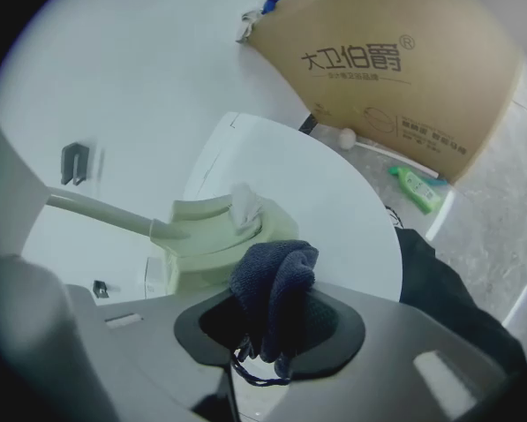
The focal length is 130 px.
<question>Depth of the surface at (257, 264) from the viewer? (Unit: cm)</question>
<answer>8.5 cm</answer>
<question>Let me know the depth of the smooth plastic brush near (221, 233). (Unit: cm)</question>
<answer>12.4 cm</answer>
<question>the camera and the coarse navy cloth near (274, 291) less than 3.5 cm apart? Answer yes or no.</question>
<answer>no</answer>
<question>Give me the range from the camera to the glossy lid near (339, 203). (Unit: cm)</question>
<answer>12.2 cm</answer>
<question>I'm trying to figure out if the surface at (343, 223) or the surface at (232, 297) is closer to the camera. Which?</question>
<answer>the surface at (232, 297)</answer>
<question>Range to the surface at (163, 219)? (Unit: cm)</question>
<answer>71.7 cm</answer>
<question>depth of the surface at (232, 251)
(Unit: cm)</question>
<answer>10.6 cm</answer>
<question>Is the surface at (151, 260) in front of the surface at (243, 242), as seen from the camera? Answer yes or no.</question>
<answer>no</answer>
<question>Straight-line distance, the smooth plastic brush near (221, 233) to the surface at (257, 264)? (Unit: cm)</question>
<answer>5.4 cm</answer>
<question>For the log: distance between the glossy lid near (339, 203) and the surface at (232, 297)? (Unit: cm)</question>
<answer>12.4 cm</answer>
